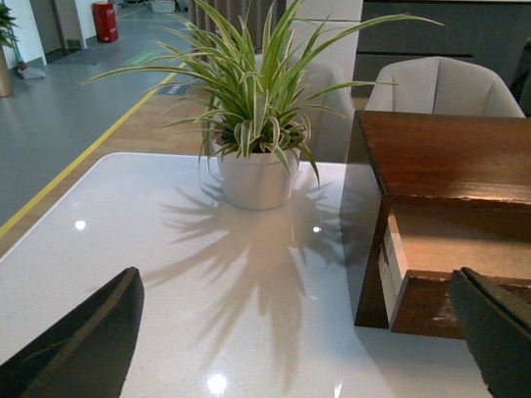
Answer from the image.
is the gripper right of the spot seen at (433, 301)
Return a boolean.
false

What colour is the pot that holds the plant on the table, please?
The pot is white.

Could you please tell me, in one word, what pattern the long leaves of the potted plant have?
Striped

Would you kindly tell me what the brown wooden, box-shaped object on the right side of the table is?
A small wooden drawer unit

